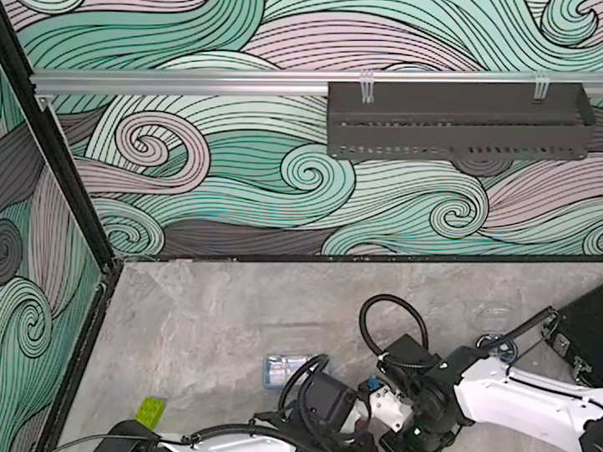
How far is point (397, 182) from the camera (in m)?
1.15
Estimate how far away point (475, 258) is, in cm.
125.7
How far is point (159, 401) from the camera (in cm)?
100.5
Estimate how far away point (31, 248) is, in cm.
102.1
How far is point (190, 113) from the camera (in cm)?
103.7
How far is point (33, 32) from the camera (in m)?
0.92
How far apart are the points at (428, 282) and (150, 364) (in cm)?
54.3
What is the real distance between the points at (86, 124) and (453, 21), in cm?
63.9
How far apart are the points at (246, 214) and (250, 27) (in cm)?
39.7
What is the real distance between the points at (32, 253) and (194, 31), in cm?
45.8
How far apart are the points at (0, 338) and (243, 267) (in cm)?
45.2
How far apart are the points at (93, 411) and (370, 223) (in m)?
0.60
